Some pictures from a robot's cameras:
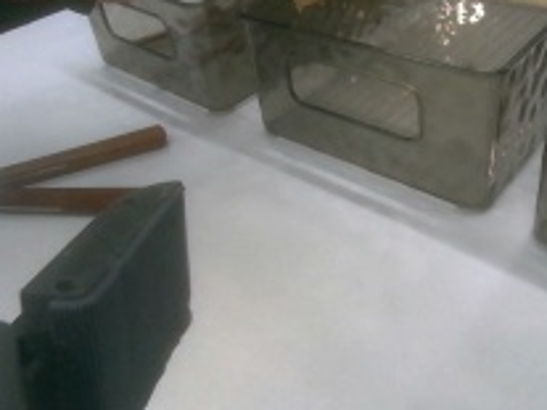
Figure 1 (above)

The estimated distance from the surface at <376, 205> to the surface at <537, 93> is 9.7cm.
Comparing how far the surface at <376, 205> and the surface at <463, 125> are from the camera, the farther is the surface at <376, 205>.
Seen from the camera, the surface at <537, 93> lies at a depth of 26.9cm.
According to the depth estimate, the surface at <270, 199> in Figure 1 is 30.7cm from the camera.
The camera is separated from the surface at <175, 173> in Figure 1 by 34.1cm.
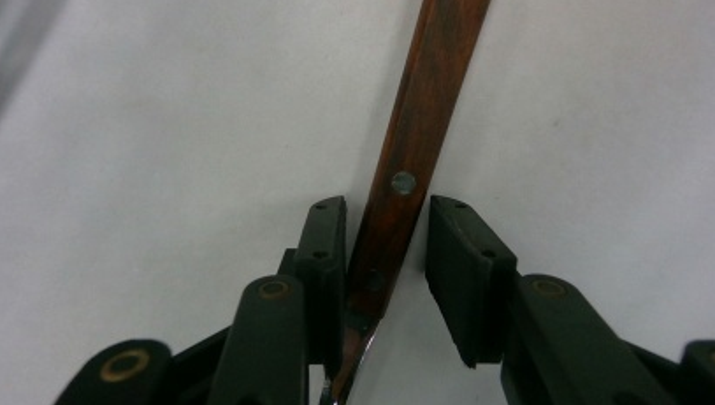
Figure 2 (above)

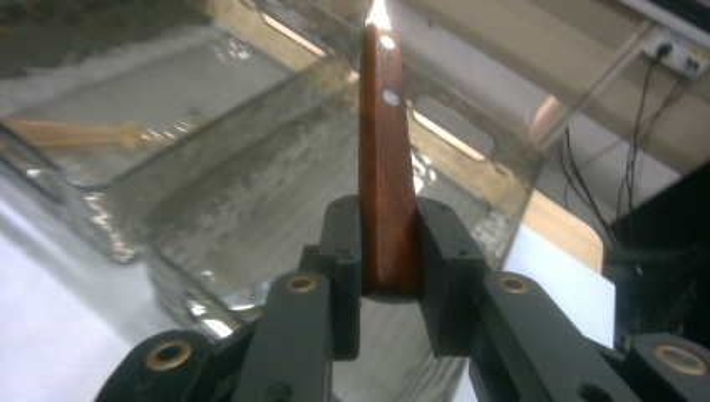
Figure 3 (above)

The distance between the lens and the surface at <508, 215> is 26.9cm.
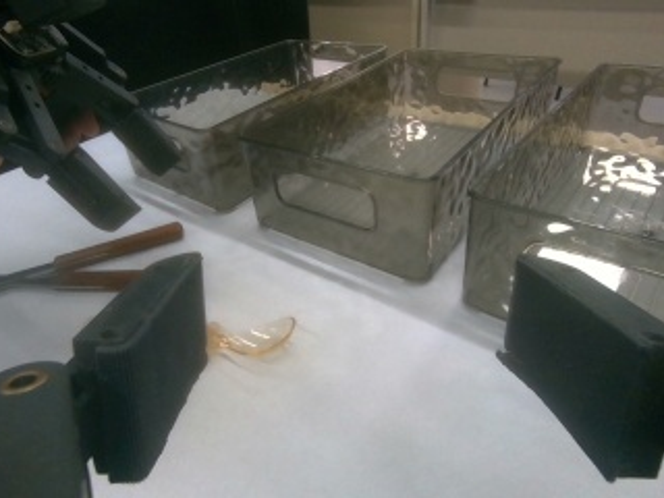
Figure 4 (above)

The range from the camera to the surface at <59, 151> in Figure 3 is 24.7cm.
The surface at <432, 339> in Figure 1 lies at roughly 22.5cm from the camera.
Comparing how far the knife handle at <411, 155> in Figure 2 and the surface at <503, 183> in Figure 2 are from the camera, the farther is the surface at <503, 183> in Figure 2.
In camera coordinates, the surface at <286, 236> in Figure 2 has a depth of 11.0cm.
